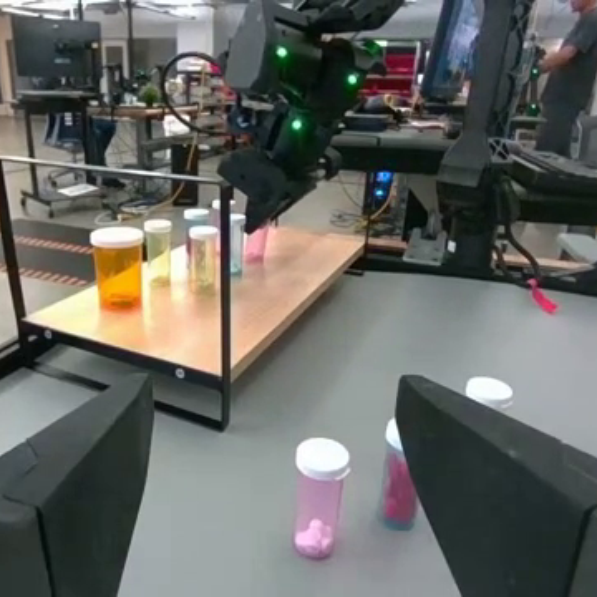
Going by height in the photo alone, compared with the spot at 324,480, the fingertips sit higher.
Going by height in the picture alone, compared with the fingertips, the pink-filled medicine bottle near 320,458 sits lower.
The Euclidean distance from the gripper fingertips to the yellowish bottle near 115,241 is 0.382m.
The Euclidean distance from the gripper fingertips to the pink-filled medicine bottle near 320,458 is 0.183m.
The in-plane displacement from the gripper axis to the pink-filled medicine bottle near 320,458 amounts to 0.037m right and 0.115m down.
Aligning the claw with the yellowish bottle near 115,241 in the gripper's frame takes 0.110m left and 0.053m down.
